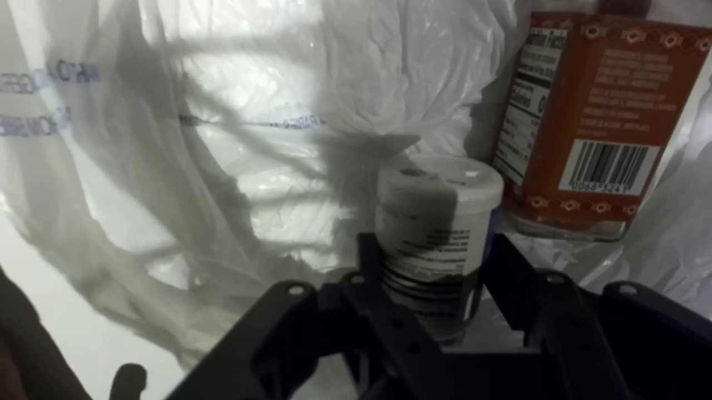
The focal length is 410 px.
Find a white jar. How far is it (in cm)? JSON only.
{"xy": [438, 189], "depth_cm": 13.4}
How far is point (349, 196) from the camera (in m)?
0.174
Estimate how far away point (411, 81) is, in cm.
15.2
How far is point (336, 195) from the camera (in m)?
0.174
